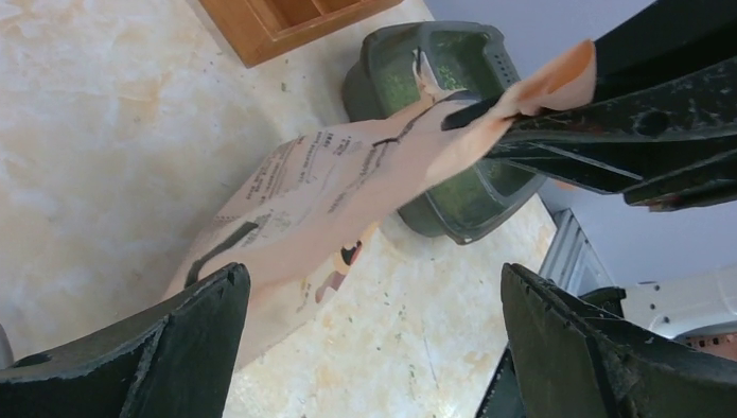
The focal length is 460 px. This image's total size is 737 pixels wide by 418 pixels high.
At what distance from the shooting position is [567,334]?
0.316ft

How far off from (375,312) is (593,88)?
34.8 cm

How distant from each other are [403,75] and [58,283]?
34.3 cm

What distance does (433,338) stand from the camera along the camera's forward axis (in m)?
0.508

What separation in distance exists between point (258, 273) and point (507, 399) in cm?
47.8

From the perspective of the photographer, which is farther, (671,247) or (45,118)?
(671,247)

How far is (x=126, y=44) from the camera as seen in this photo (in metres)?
0.375

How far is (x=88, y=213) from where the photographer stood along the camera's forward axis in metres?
0.314

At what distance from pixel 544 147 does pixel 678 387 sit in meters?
0.128

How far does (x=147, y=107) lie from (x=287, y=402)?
0.262m

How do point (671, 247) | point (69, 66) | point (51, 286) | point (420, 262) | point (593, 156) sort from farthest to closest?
1. point (671, 247)
2. point (420, 262)
3. point (69, 66)
4. point (51, 286)
5. point (593, 156)

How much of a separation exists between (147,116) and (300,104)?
16.2 cm

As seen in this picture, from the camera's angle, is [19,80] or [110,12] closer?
[19,80]

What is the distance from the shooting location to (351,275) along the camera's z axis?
45.7cm

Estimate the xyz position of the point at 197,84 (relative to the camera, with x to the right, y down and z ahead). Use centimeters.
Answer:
(-15.1, -11.0, 40.8)

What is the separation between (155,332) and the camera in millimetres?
89

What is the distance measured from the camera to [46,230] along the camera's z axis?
0.294 meters

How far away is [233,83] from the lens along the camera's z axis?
436mm

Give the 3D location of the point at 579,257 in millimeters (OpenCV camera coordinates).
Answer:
(391, 89, 840)

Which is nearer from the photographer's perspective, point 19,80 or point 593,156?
point 593,156

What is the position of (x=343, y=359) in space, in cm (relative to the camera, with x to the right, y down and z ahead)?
(-2.3, 13.7, 41.7)

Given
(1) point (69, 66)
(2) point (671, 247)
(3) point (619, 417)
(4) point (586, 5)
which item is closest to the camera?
(3) point (619, 417)

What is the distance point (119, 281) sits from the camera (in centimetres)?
31.3
